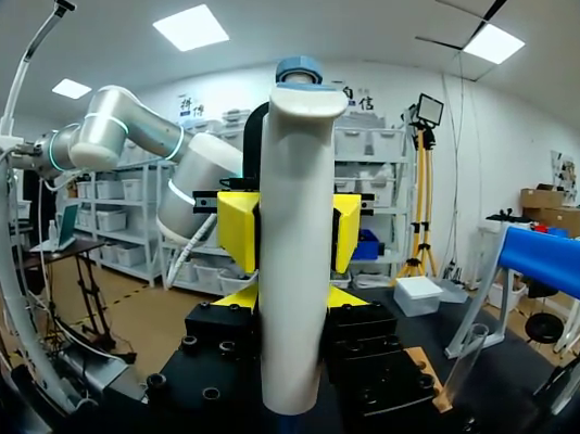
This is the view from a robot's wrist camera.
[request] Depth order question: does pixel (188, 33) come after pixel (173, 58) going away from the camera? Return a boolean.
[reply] false
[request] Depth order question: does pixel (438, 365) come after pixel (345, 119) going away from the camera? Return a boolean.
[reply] false
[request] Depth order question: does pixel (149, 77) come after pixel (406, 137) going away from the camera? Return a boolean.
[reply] true
